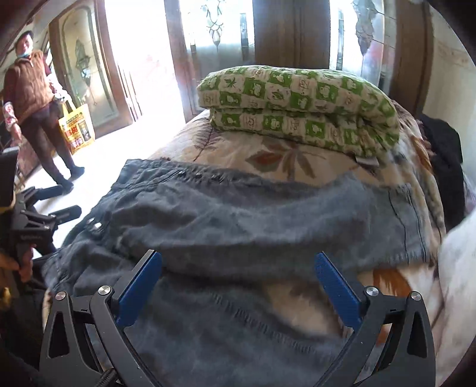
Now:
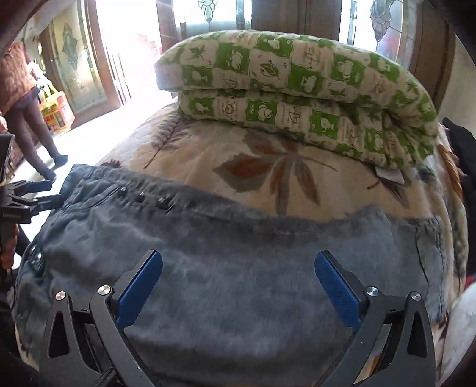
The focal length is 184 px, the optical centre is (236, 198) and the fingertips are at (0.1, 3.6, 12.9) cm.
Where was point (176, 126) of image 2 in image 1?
[211, 134]
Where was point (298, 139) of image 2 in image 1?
[298, 141]
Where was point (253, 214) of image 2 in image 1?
[274, 181]
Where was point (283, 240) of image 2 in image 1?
[294, 195]
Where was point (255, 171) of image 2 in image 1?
[272, 160]
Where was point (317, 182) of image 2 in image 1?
[312, 165]
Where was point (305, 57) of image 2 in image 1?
[299, 86]
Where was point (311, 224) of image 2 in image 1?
[310, 186]
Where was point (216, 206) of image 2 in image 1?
[251, 178]
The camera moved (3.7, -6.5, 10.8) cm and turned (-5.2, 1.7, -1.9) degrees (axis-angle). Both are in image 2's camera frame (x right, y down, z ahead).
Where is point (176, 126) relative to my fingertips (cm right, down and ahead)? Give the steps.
In image 1: (211, 134)
Lens distortion: too large to triangulate
Depth ≈ 28.2 cm
Right of the camera ≈ -10.1 cm
Down from the camera ≈ -12.2 cm
Offset = (right, down, depth) - fingertips = (-10.1, -12.2, 28.2) - (0.1, 3.6, 12.9) = (-10.2, -15.8, 15.3) cm
Is that point where the fingertips would close? no
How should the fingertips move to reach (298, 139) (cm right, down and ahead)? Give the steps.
In image 1: (298, 141)
Lens distortion: too large to triangulate
Depth ≈ 25.1 cm
Right of the camera ≈ 9.2 cm
Down from the camera ≈ -8.7 cm
Offset = (right, down, depth) - fingertips = (9.2, -8.7, 25.1) - (0.1, 3.6, 12.9) = (9.1, -12.3, 12.2) cm
Is that point where the fingertips would close? no
